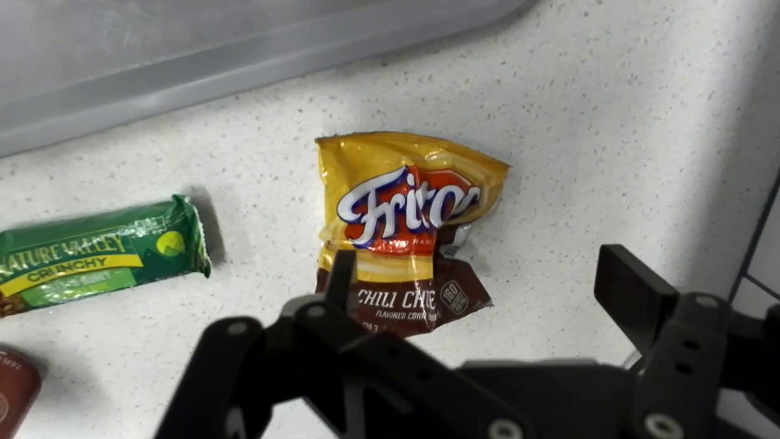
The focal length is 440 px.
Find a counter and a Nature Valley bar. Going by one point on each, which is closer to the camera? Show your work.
Counter: at (579, 152), depth ~ 28.9 cm
Nature Valley bar: at (103, 253), depth ~ 22.9 cm
Compare the depths: 22.9 < 28.9
Closer: Nature Valley bar
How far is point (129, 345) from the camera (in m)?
0.29
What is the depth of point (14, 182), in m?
0.23
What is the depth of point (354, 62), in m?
0.23
